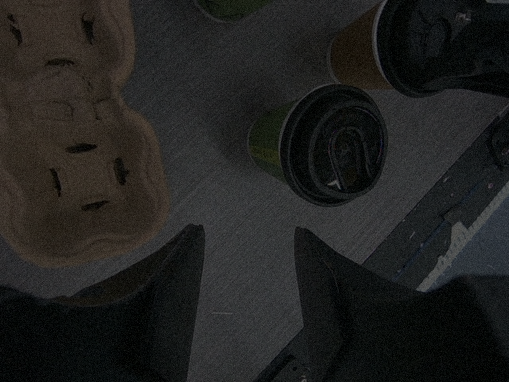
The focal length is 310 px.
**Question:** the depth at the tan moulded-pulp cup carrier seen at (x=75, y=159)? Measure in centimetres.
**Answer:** Approx. 23.5 centimeters.

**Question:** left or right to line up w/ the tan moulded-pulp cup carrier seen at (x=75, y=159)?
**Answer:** Left.

